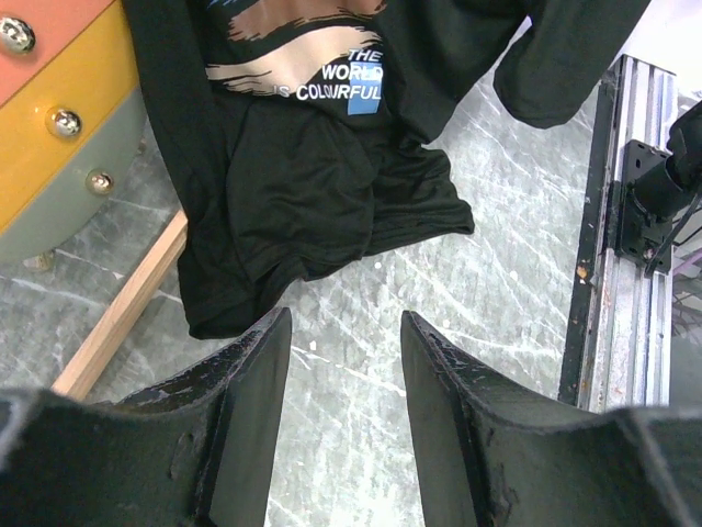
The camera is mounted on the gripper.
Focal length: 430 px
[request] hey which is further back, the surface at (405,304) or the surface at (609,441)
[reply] surface at (405,304)
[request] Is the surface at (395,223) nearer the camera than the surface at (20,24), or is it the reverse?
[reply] surface at (20,24)
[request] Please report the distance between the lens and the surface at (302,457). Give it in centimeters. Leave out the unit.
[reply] 38
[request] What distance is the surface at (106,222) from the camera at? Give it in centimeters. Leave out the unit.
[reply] 43
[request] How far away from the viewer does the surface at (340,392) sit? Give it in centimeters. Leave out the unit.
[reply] 41
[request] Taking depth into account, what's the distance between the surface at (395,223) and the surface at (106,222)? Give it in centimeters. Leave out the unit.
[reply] 30
